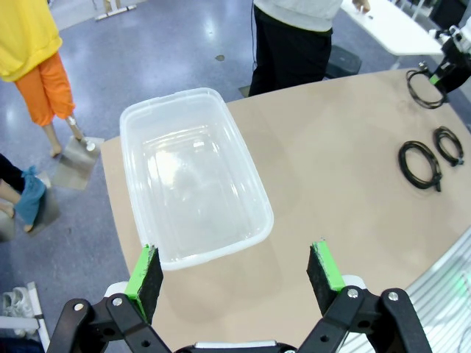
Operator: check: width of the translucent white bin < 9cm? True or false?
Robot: false
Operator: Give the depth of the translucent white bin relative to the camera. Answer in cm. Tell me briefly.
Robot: 52.8cm or so.
